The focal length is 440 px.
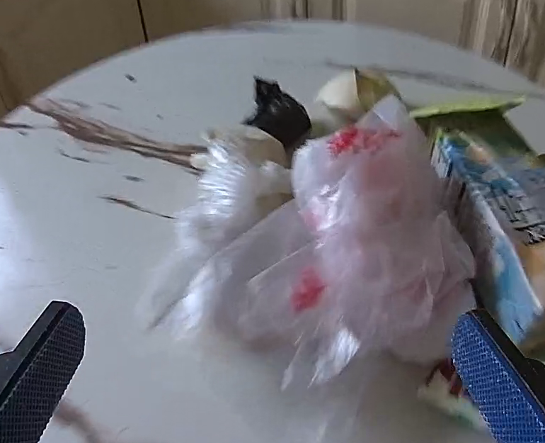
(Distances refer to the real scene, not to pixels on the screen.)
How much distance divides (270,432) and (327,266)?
0.258 ft

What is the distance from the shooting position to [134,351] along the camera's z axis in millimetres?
214

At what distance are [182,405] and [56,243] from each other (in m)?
0.141

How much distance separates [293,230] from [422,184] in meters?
0.060

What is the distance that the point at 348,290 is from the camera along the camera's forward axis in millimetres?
174

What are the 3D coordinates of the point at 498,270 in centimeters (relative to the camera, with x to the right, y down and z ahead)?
(9.7, 2.2, 17.6)

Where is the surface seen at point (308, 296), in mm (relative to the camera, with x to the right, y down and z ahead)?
(15, 31, 182)

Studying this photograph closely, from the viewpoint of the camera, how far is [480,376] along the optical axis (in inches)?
3.90

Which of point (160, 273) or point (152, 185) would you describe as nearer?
point (160, 273)

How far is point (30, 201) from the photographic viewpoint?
0.970 feet

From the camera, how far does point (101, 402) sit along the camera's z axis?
194 mm

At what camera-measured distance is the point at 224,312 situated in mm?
189

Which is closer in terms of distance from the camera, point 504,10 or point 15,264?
point 15,264

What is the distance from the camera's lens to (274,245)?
0.195m

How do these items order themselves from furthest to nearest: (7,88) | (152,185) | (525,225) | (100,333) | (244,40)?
(7,88) → (244,40) → (152,185) → (100,333) → (525,225)

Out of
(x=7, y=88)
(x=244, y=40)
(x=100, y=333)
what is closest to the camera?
(x=100, y=333)

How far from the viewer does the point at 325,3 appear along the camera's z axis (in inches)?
29.90

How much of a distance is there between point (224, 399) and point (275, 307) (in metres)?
0.053

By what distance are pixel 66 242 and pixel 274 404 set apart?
0.167m

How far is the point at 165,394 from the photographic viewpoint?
198 millimetres

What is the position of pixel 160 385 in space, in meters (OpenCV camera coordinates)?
(-0.053, 0.079, 0.201)

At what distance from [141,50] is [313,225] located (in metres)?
0.348

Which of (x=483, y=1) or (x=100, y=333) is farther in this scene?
(x=483, y=1)
